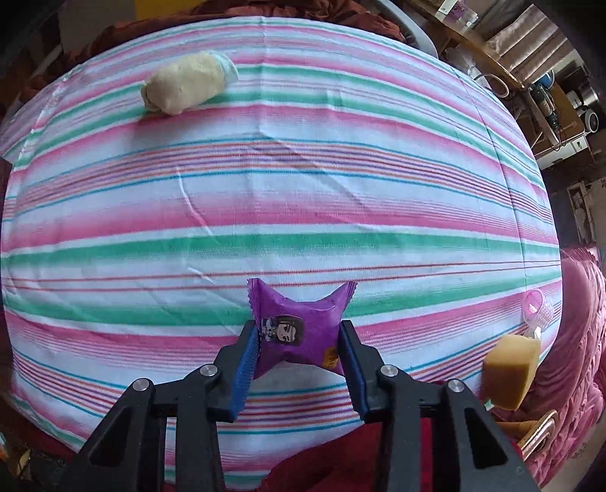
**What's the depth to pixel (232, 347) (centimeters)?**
~9.2 cm.

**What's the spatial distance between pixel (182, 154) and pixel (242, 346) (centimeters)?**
~14.3 cm.

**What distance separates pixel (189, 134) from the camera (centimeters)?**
~14.8 cm.

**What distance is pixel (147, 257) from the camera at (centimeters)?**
~13.1 cm.

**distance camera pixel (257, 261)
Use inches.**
~5.6 in.

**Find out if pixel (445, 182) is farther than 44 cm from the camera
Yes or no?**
No.

